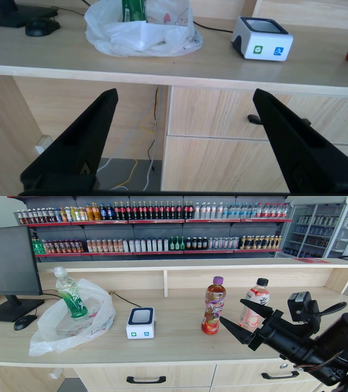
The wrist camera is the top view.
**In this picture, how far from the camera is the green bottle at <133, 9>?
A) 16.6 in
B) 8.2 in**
A) 16.6 in

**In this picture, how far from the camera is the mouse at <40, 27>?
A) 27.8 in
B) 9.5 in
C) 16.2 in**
C) 16.2 in

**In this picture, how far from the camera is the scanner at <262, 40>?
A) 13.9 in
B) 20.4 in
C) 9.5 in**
A) 13.9 in

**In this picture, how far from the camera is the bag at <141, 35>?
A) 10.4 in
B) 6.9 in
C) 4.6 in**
A) 10.4 in

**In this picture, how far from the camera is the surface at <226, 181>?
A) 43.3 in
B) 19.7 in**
B) 19.7 in

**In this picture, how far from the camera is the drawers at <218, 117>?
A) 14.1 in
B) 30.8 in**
A) 14.1 in

